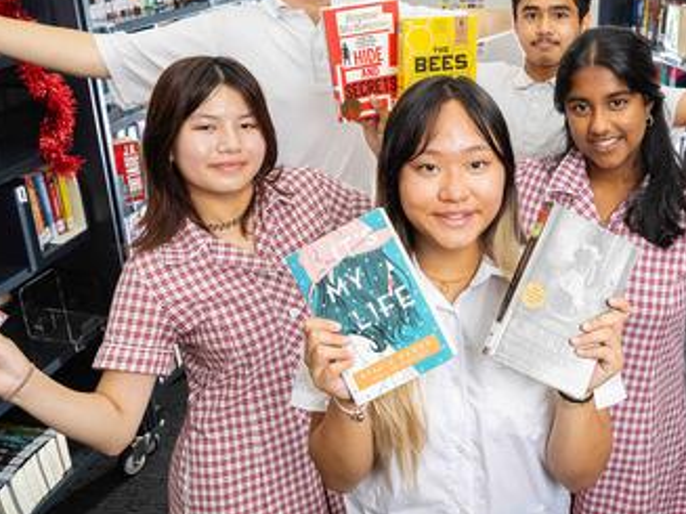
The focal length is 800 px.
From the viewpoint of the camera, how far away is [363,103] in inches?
71.6

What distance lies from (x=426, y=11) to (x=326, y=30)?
1.03 feet

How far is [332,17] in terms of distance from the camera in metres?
1.72

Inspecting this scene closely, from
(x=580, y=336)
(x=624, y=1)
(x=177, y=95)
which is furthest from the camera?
(x=624, y=1)

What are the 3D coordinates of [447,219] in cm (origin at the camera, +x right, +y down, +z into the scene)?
(16, -6, 122)

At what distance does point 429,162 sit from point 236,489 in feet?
2.67

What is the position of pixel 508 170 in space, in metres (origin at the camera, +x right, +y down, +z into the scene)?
(0.27, -0.14, 1.29)

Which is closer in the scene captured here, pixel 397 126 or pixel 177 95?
pixel 397 126

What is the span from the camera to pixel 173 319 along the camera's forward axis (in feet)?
5.07

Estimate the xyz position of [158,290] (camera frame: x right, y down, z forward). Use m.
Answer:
(-0.34, 0.06, 1.53)

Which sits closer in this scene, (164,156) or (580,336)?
(580,336)

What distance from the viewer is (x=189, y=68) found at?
5.14ft

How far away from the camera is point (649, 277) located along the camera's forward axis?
1562 mm

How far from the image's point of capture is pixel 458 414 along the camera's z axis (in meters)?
1.26

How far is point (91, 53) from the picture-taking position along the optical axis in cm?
228

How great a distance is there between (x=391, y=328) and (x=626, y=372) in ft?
2.41

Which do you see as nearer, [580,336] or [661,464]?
[580,336]

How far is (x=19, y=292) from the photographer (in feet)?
10.5

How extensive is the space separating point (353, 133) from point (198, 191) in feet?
2.71

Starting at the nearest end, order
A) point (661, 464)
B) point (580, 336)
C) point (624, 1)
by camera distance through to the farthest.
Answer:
point (580, 336)
point (661, 464)
point (624, 1)

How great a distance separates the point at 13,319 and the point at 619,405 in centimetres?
252

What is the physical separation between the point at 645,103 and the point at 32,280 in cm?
240

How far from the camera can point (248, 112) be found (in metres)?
1.60
